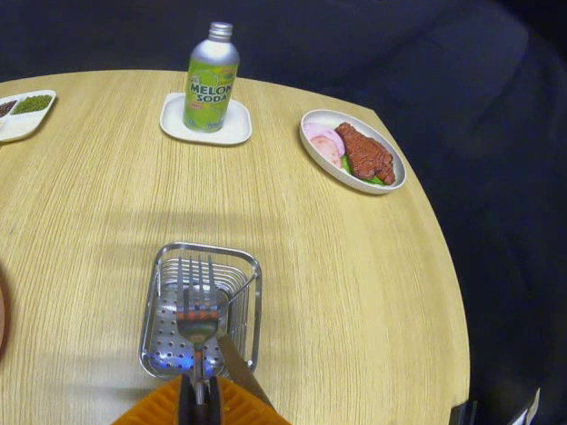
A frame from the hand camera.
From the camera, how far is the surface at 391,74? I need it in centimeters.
65.5 cm.
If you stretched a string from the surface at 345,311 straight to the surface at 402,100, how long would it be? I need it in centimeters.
68.6 cm.
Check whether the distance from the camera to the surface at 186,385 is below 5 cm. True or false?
False.
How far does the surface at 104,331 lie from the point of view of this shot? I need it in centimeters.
21.2 cm.
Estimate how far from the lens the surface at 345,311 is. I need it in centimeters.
31.6 cm.
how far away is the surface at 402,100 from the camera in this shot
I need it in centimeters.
72.1 cm.
